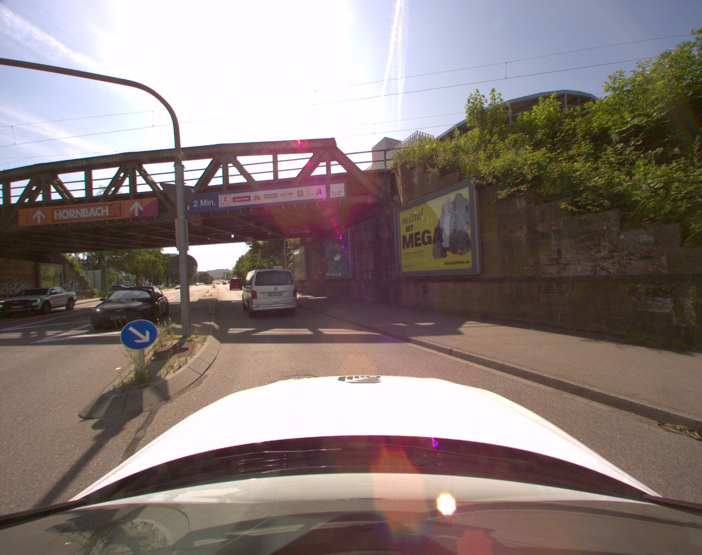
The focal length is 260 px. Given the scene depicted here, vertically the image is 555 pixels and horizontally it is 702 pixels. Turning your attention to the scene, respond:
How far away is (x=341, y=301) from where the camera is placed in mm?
15027

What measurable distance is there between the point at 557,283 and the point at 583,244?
975mm

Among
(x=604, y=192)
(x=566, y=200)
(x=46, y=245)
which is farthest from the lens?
(x=46, y=245)

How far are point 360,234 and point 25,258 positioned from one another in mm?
34201

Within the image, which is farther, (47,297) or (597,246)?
(47,297)

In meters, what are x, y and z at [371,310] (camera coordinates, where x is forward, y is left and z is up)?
(10.58, -0.62, -1.37)

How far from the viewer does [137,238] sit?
21.5m

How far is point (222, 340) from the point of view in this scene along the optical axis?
6.66 meters

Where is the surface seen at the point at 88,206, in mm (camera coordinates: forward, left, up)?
(14974, 15271, 3915)

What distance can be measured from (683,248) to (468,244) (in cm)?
412

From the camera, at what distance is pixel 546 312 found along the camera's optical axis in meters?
6.29

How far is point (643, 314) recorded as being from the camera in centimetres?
486

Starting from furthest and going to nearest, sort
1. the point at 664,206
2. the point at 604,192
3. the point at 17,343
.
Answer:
the point at 17,343, the point at 604,192, the point at 664,206

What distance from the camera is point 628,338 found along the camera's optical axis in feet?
15.8

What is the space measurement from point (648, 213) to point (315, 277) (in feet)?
60.7

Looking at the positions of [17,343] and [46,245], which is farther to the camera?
[46,245]

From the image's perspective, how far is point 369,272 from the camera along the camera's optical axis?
44.7 feet

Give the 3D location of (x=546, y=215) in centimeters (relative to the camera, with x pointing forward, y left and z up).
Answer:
(631, -458, 143)

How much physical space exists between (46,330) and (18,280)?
21.4 m

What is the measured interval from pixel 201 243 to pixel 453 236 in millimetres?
23736

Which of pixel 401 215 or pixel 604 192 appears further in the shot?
pixel 401 215

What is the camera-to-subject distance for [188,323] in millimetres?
6493

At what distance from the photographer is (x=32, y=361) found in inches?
218
